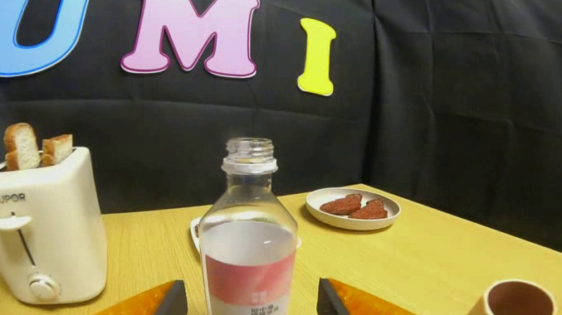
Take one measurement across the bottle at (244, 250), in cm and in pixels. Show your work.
Actual size ≈ 5.6 cm
Opposite edges: (198, 253), (297, 248)
Size in the image = √((297 - 198)² + (253 - 248)²) = 99 px
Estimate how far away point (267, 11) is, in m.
0.641
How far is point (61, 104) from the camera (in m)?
0.419
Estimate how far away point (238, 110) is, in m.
0.657
